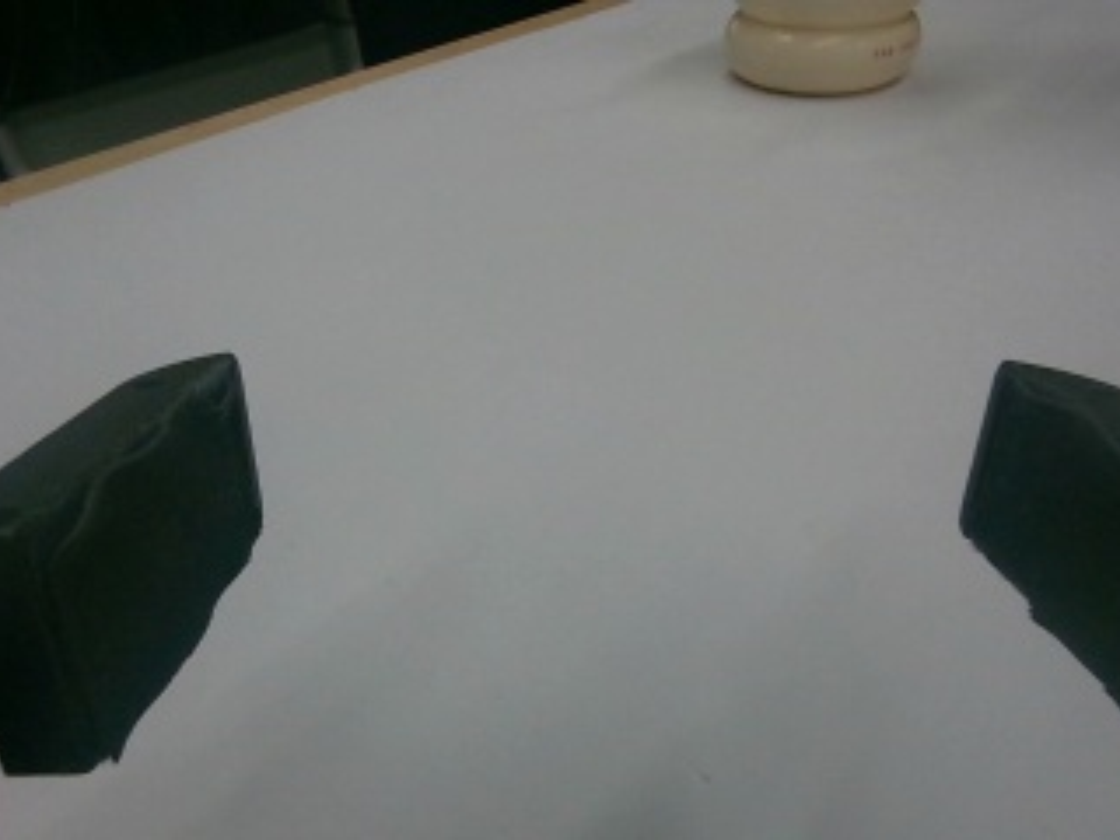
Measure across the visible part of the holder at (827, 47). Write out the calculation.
True size ≈ 10.0 cm
Opposite edges: (726, 49), (918, 49)
Size in the image = 918 − 726 = 192 px
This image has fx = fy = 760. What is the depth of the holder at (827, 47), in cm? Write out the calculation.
Distance from the camera = focal length × true size ÷ size in the image = 760 × 10.0 ÷ 192 = 39.6 cm
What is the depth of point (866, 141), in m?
0.358
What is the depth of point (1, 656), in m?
0.061
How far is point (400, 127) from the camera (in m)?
0.410
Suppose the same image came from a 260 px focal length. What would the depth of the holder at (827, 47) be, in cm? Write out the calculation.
Distance from the camera = focal length × true size ÷ size in the image = 260 × 10.0 ÷ 192 = 13.5 cm
